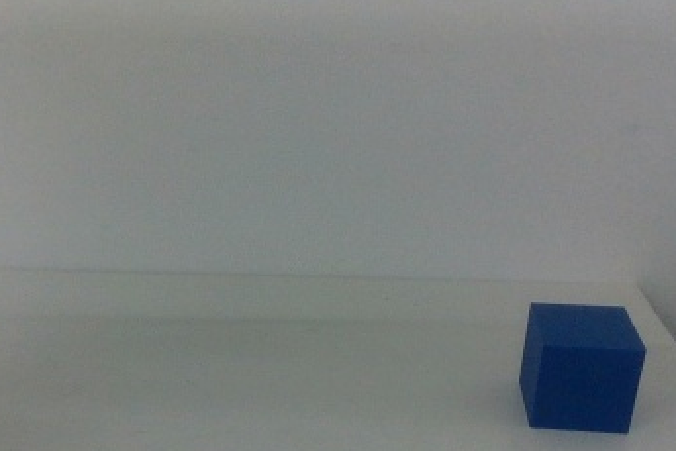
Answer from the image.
Can I get the width of the blue cube at 582,346? Roughly is fine. Reply in plain English.
The width of the blue cube at 582,346 is 6 cm.
